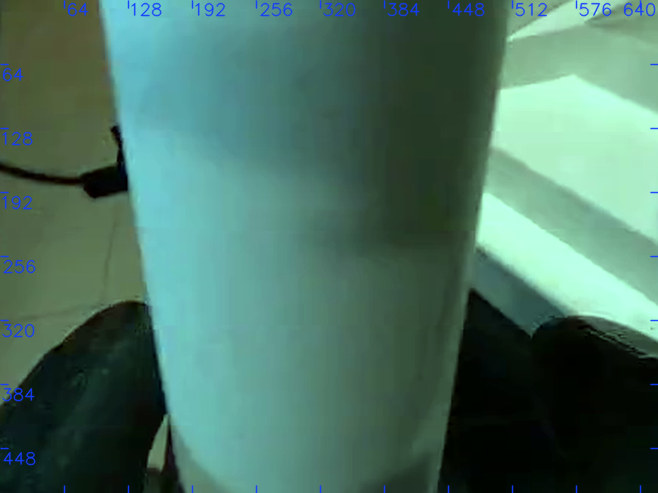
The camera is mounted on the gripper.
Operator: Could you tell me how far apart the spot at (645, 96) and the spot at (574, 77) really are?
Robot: 39 mm.
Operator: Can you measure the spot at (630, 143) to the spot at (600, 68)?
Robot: 64 mm.
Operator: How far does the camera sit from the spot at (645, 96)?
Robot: 310 mm.
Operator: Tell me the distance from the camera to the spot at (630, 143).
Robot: 291 mm.
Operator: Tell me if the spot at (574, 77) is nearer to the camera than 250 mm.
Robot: No.
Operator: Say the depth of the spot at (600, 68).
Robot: 333 mm.
